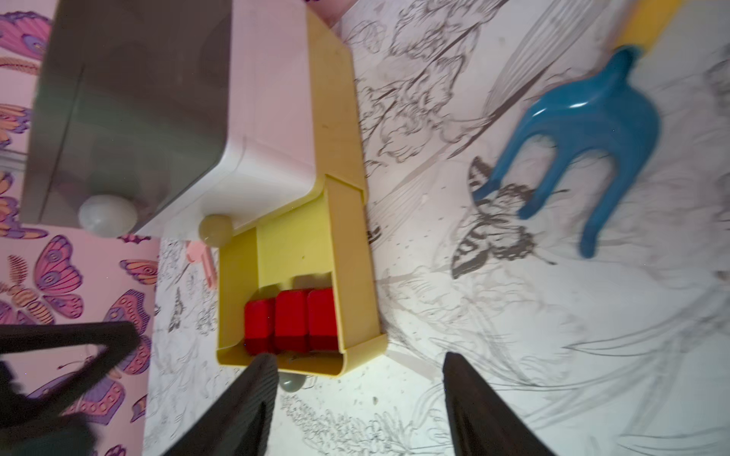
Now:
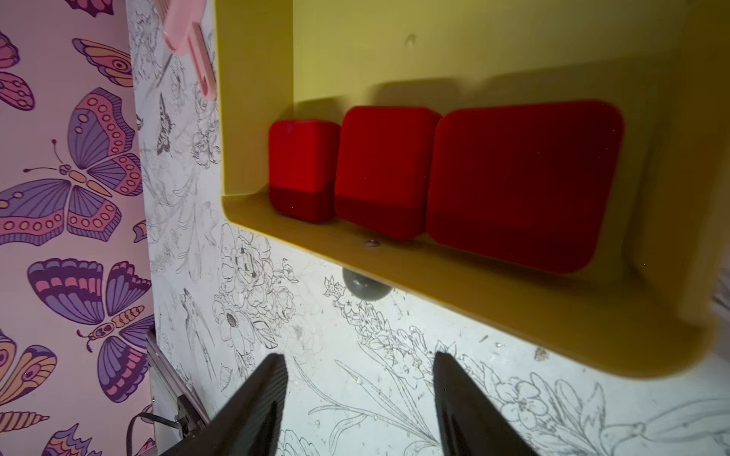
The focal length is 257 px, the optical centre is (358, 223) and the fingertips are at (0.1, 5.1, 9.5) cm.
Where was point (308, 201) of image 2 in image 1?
[263, 343]
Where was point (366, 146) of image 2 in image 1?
[284, 309]
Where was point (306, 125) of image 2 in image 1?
[261, 302]
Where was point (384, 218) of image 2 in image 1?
[295, 343]
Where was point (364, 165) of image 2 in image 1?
[285, 318]
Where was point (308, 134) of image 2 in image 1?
[262, 306]
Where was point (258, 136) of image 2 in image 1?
[239, 310]
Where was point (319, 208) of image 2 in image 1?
[268, 345]
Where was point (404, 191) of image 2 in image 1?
[300, 328]
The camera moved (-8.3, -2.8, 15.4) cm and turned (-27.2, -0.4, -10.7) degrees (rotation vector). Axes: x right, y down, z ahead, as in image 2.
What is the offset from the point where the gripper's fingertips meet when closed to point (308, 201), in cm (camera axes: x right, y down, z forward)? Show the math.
Same point in image 1: (263, 343)
Lens distortion: small
Without the rotation = (263, 343) rotated by (27.2, 0.4, 10.7) degrees = (265, 196)
Parallax in x = 265 - 308 = -43 px
Pixels from centre = 265 - 358 = -93 px
Depth = (focal length × move right - pixels from centre × move ahead) / parallax = (257 × (-8.3) - (-93) × 15.4) / (-43) = (-2133.1 - (-1432.2)) / (-43) = -700.9 / (-43) = 16.3 cm
Right of the camera = (x - centre x) × depth / focal length = (308 - 358) × 16.3 / 257 = -3.2 cm
Down from the camera = (y - centre y) × depth / focal length = (201 - 223) × 16.3 / 257 = -1.4 cm
Offset = (right, down, depth) - fingertips = (-3.2, -1.4, 16.3) - (0.1, 5.1, 9.5) = (-3.3, -6.5, 6.8) cm
If I closed now, would that point be between the fingertips? no
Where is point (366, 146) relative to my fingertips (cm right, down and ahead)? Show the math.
Same point in image 1: (284, 309)
Lens distortion: small
Without the rotation = (284, 309) rotated by (27.2, 0.4, 10.7) degrees = (285, 170)
Parallax in x = 285 - 366 = -81 px
Pixels from centre = 285 - 358 = -73 px
Depth = (focal length × move right - pixels from centre × move ahead) / parallax = (257 × (-8.3) - (-73) × 15.4) / (-81) = (-2133.1 - (-1124.2)) / (-81) = -1008.9 / (-81) = 12.5 cm
Right of the camera ≈ 0.4 cm
Down from the camera ≈ -3.5 cm
Offset = (right, down, depth) - fingertips = (0.4, -3.5, 12.5) - (0.1, 5.1, 9.5) = (0.3, -8.6, 3.0) cm
If I closed now, would that point be between the fingertips? no
